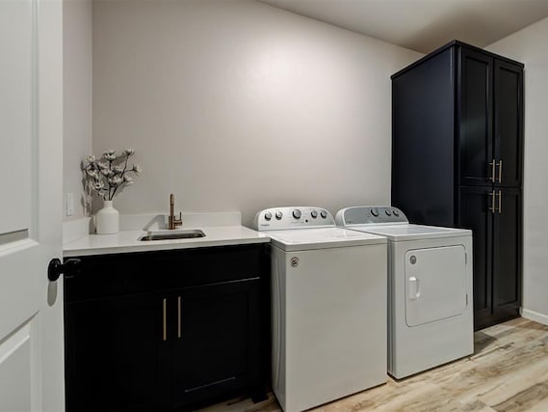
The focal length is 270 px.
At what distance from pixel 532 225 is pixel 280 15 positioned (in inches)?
114

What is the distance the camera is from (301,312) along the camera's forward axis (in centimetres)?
142

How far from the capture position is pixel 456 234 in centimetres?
182

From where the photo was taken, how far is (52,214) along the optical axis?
74 cm

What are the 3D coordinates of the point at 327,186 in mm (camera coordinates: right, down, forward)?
(491, -175, 2434)

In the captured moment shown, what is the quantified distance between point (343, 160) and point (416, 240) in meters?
1.07

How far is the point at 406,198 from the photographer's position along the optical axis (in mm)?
2525

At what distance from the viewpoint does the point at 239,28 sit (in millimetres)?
2076

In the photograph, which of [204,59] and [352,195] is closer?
[204,59]

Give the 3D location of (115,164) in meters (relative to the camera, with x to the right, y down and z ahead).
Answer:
(-1.06, -0.28, 1.77)

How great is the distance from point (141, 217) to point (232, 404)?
1.26m

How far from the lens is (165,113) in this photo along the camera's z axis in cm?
187

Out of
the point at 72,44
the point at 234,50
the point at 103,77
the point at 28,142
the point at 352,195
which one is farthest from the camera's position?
the point at 352,195

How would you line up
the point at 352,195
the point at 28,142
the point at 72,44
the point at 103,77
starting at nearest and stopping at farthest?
the point at 28,142 < the point at 72,44 < the point at 103,77 < the point at 352,195

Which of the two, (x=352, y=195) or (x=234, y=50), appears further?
(x=352, y=195)

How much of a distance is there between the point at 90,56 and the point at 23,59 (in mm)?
1363

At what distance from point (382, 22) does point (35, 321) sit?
119 inches

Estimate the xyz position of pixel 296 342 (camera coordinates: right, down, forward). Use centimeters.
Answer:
(12, 72, 141)

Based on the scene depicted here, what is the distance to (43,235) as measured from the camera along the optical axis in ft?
2.24

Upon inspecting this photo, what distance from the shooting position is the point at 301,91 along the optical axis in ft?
7.60

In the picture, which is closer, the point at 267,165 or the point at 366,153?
the point at 267,165

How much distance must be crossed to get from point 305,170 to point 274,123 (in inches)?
18.8

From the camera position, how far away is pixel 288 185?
7.44ft
